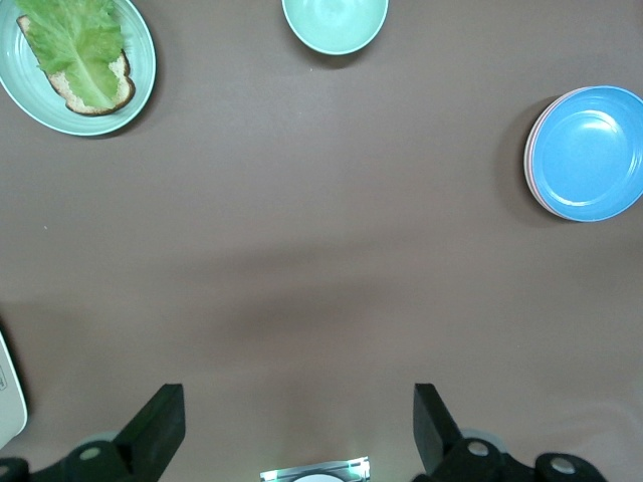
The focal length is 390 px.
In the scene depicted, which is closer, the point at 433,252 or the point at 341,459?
the point at 433,252

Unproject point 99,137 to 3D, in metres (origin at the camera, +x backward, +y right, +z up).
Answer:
(-0.544, -0.316, 0.153)

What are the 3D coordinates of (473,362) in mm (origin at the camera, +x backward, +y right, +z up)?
(-674, 259, -203)

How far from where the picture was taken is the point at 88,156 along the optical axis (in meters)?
0.55

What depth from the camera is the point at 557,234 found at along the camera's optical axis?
63.7cm

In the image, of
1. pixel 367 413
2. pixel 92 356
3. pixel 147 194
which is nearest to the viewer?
pixel 147 194

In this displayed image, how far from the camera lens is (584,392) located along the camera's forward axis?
27.93 inches

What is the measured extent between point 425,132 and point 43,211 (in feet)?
1.88

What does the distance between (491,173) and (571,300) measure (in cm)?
27.2

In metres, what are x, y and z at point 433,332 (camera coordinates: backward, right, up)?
(-0.655, 0.183, -0.148)

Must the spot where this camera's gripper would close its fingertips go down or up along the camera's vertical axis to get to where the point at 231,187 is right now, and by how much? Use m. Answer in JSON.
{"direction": "up", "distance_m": 0.148}

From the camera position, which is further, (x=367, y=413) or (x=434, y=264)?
(x=367, y=413)

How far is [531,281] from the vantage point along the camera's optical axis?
0.65 metres

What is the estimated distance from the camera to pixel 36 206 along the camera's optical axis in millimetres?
557

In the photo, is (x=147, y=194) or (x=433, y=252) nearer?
(x=147, y=194)

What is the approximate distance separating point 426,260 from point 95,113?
52.6 centimetres

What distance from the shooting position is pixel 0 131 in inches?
20.90

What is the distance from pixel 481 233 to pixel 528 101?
0.21m

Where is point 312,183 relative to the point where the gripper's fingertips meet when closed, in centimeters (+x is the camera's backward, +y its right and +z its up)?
(-42.0, -0.7, 15.5)

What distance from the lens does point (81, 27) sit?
483 mm

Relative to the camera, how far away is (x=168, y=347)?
2.037ft

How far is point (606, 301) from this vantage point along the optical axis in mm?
672

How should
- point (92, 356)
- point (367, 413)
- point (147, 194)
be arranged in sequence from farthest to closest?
point (367, 413) → point (92, 356) → point (147, 194)

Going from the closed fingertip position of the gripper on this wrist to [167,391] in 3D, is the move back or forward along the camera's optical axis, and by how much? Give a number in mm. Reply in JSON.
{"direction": "back", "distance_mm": 22}

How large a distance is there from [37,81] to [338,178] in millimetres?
425

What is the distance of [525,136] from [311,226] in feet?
1.18

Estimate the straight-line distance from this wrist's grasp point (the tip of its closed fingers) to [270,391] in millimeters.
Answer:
527
